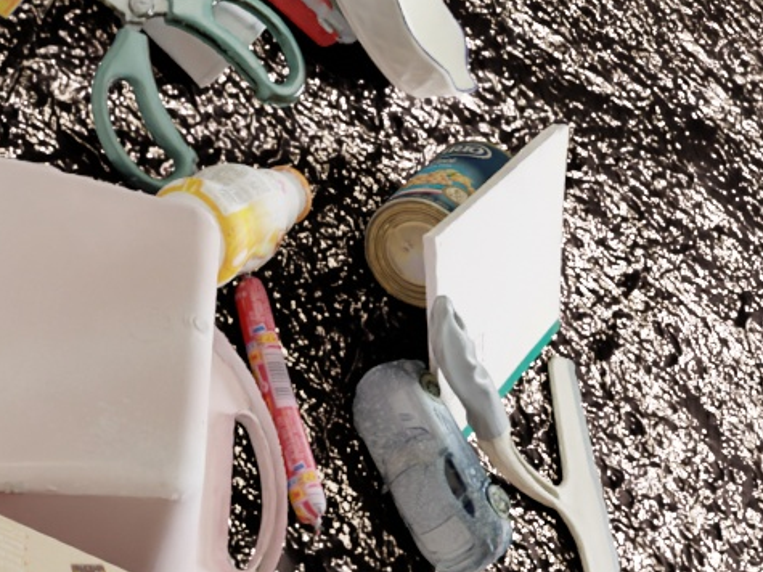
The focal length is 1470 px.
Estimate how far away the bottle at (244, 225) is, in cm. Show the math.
Edge pixels: (158, 193), (313, 187)
Physical span ≈ 8.8 cm
Span in pixels = √((313 − 158)² + (193 − 187)²) = 155 px
Depth = focal length × physical span ÷ span in pixels = 1470 × 8.8 ÷ 155 = 83.5 cm
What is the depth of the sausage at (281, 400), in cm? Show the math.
Edge pixels: (243, 276), (315, 526)
Physical span ≈ 14.1 cm
Span in pixels = √((315 − 243)² + (526 − 276)²) = 260 px
Depth = focal length × physical span ÷ span in pixels = 1470 × 14.1 ÷ 260 = 79.7 cm
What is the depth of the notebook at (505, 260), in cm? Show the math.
Edge pixels: (515, 154), (505, 394)
Physical span ≈ 14.8 cm
Span in pixels = √((515 − 505)² + (394 − 154)²) = 240 px
Depth = focal length × physical span ÷ span in pixels = 1470 × 14.8 ÷ 240 = 90.7 cm
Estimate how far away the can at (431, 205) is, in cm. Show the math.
Edge pixels: (479, 140), (391, 296)
Physical span ≈ 11.5 cm
Span in pixels = √((479 − 391)² + (296 − 140)²) = 179 px
Depth = focal length × physical span ÷ span in pixels = 1470 × 11.5 ÷ 179 = 94.4 cm
